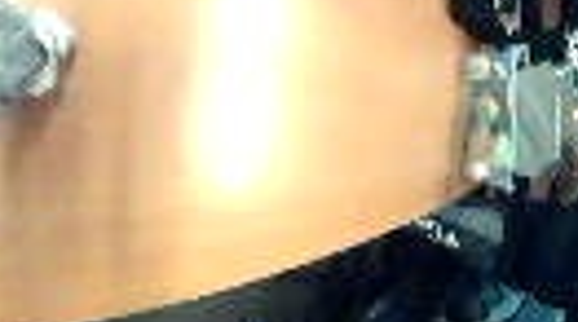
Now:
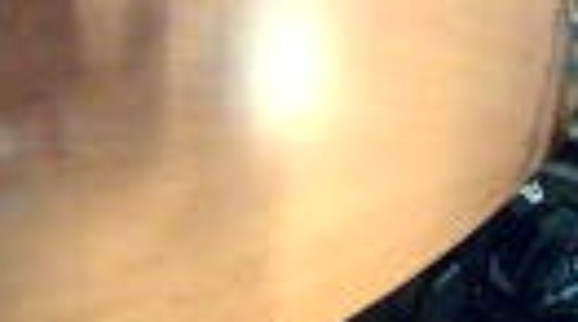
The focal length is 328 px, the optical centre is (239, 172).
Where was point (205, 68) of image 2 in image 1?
[148, 96]
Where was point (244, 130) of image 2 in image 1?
[167, 130]
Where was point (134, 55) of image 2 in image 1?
[116, 85]
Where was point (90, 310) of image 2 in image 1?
[72, 219]
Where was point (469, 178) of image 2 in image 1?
[349, 193]
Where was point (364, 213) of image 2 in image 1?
[248, 197]
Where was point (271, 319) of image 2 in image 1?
[183, 260]
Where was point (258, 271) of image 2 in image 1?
[173, 218]
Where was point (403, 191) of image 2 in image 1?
[281, 189]
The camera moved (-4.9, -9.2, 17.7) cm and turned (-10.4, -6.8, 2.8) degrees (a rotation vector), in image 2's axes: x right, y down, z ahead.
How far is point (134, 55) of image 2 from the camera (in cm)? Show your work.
Same point in image 1: (116, 85)
Lens distortion: too large to triangulate
Depth by eye ≈ 15.8 cm
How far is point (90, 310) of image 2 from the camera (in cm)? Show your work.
Same point in image 1: (72, 219)
Lens distortion: too large to triangulate
Depth by eye ≈ 18.9 cm
